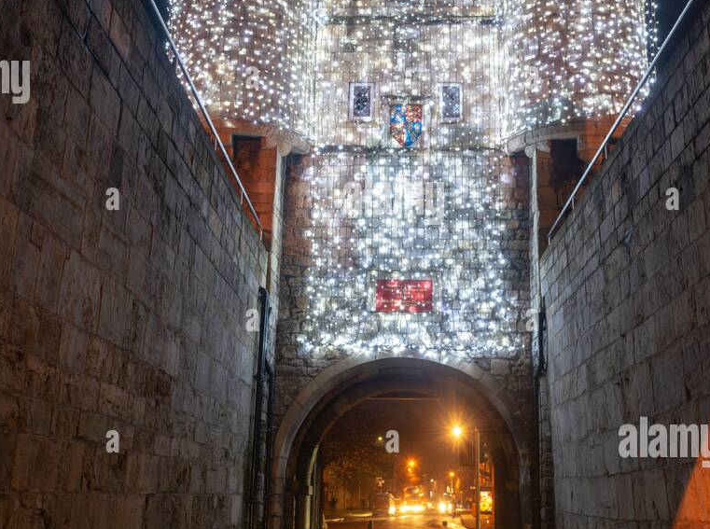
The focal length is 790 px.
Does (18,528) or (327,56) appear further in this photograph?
(327,56)

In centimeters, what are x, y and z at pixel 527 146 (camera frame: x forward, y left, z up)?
(1226, -272, 187)

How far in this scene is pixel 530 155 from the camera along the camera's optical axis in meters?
12.4

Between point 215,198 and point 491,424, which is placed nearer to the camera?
point 215,198

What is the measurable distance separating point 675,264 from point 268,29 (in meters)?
8.90

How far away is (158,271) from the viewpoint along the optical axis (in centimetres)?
590

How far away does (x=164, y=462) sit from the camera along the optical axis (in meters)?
6.02

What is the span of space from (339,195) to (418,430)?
91.7 feet

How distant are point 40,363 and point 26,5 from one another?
5.66 ft

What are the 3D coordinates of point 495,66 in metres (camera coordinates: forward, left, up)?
(13.37, -2.43, 3.40)

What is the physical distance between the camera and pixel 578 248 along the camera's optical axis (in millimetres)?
8319

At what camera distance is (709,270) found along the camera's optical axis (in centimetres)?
471

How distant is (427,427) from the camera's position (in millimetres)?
39062

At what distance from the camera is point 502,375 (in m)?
12.0

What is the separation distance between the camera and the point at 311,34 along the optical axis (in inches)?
523

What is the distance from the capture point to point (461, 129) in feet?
43.1

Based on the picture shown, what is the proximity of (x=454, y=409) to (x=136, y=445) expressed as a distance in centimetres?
1720

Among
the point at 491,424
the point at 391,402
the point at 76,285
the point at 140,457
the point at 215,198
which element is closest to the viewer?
the point at 76,285

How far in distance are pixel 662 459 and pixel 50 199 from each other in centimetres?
430

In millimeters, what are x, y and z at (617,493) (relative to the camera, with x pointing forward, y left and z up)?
(6646, -2229, -1939)

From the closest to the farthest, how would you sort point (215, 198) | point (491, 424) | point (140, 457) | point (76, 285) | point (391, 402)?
point (76, 285) < point (140, 457) < point (215, 198) < point (491, 424) < point (391, 402)

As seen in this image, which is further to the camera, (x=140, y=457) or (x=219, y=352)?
(x=219, y=352)

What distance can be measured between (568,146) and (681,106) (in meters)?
7.00
